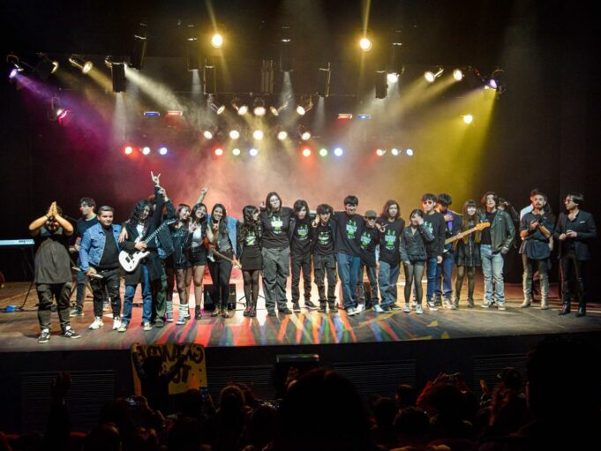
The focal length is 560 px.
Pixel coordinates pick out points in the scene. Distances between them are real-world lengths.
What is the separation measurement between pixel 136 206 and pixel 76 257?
174 inches

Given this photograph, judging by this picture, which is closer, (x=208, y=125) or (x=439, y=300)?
(x=439, y=300)

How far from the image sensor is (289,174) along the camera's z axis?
19245mm

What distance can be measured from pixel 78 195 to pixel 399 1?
11130 millimetres

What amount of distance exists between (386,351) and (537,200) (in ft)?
15.4

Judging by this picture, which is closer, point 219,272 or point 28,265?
point 219,272

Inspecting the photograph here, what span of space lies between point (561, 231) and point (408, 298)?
10.2 feet

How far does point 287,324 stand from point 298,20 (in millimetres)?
5784

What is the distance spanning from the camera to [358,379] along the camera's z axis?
8025 mm

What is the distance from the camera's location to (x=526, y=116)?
14008mm

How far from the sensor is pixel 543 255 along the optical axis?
418 inches

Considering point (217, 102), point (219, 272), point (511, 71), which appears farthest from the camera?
point (217, 102)

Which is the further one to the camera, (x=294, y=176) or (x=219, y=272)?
(x=294, y=176)

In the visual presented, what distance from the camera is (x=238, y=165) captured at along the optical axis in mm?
18854

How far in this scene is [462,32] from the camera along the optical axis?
37.9 ft

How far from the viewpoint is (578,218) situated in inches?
399

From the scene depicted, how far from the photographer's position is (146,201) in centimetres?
965

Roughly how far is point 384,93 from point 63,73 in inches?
323

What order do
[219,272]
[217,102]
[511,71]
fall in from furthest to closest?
[217,102] → [511,71] → [219,272]

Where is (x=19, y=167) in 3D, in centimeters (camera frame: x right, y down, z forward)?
(-752, -156, 1511)

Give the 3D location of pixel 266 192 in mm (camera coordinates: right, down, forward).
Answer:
(-1185, -1124, 19259)

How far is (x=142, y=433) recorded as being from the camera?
3931 millimetres

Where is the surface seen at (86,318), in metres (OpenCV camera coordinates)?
(-3.98, 1.73, 10.47)
